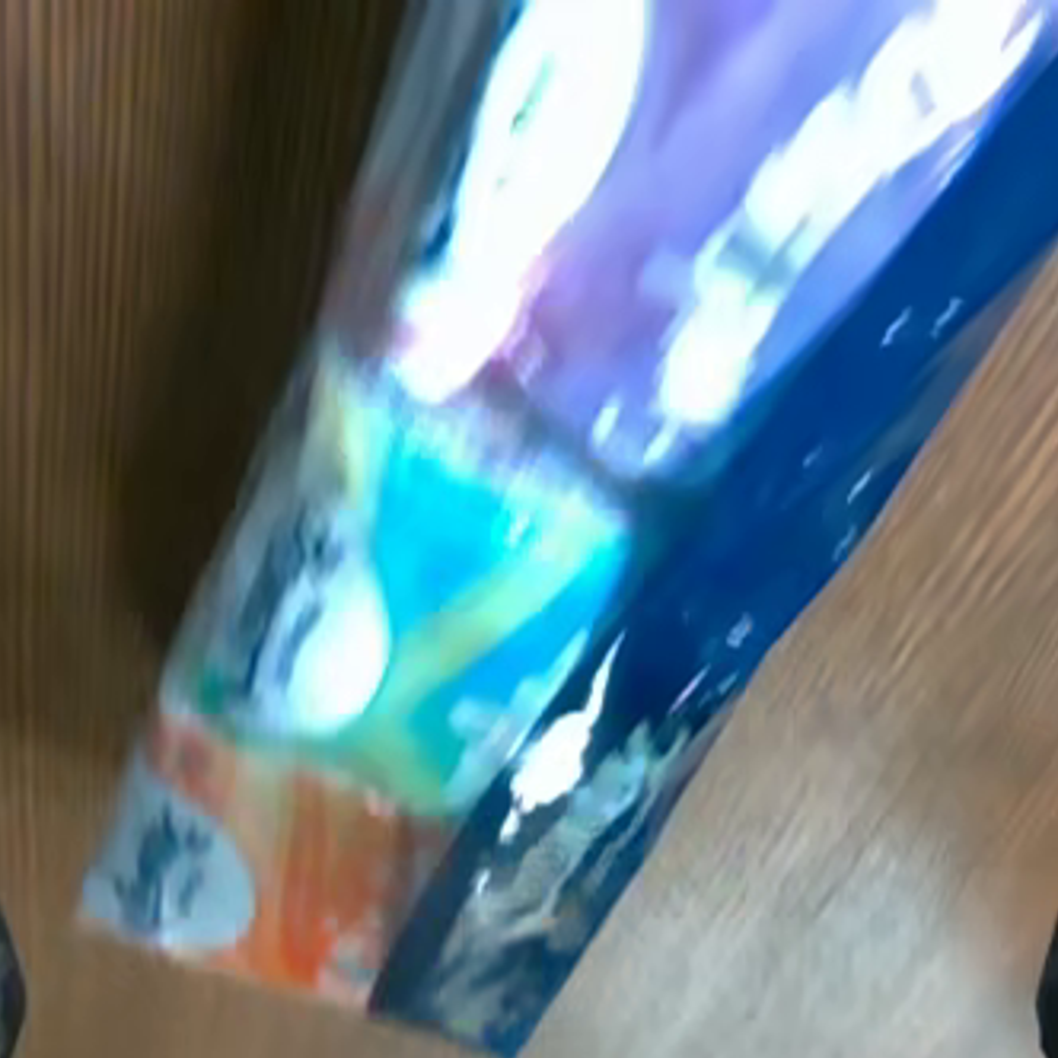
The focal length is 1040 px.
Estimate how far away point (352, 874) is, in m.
0.130
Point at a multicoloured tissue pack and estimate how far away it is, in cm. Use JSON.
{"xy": [715, 205], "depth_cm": 8.0}
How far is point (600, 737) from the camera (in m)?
0.112
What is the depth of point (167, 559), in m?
0.179
